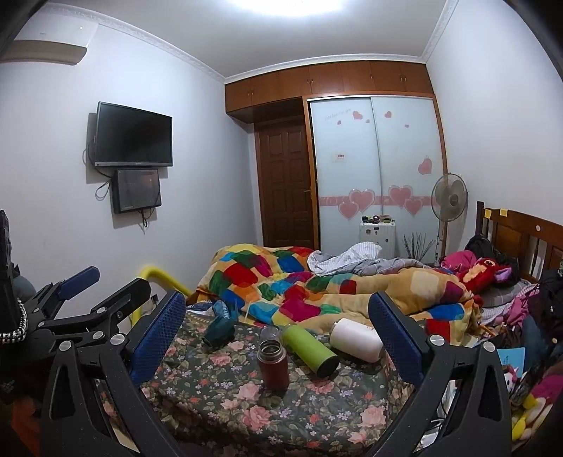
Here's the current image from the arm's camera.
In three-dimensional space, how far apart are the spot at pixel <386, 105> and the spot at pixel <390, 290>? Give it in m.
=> 2.076 metres
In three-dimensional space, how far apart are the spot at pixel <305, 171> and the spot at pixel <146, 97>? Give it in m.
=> 2.221 metres
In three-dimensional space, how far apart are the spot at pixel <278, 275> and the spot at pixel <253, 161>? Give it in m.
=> 2.370 metres
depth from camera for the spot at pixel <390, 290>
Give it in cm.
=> 78.0 centimetres
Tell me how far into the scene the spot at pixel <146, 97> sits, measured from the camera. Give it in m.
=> 1.283 metres
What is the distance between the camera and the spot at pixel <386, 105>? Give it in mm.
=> 1847 millimetres
